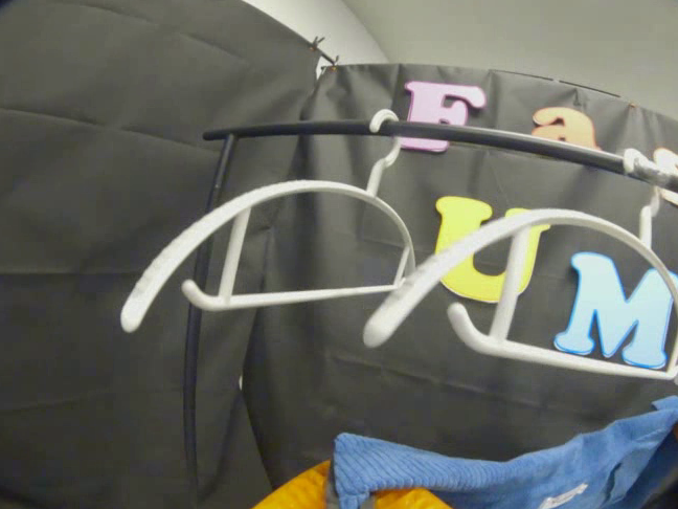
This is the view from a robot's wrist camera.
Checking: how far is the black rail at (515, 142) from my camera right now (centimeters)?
25.3
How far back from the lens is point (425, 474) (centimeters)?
9.9
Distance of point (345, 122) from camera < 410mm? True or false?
true
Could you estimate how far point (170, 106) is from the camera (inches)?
31.6
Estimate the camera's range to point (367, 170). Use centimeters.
114.3
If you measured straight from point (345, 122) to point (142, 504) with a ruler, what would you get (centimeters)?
137.7
